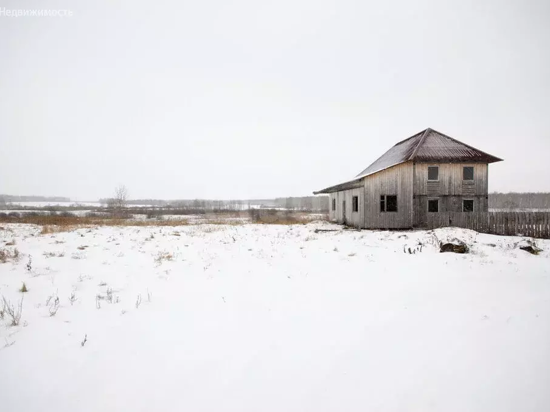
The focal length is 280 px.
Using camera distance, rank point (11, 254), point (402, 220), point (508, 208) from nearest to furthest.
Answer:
point (11, 254)
point (402, 220)
point (508, 208)

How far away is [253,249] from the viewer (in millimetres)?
11092

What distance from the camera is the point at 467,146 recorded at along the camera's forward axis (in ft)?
68.9

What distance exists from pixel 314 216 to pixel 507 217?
28.9m

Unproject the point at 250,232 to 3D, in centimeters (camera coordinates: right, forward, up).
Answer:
(-153, 1739, -164)

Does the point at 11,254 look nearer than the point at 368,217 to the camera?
Yes

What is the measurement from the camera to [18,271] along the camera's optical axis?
24.1ft

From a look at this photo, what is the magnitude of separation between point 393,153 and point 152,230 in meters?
20.5

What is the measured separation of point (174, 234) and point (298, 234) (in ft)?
23.5

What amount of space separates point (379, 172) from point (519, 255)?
38.8ft

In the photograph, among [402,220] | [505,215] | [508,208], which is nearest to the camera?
[505,215]

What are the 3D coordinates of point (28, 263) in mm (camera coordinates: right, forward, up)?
(-6840, 7760, -1599)

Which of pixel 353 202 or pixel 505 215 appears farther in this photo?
pixel 353 202

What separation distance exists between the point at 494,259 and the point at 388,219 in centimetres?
1156

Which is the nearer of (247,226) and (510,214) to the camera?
(510,214)

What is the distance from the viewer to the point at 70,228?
63.8 ft

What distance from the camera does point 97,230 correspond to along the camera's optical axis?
62.4 ft

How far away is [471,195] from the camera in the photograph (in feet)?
66.6

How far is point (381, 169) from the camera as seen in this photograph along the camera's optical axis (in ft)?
63.6

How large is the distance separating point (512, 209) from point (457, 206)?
58.7 m

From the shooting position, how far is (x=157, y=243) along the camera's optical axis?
12.8 meters

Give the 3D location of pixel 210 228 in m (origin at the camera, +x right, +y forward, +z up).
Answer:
(-4.58, 20.06, -1.59)

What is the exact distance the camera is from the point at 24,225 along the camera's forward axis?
23516 mm
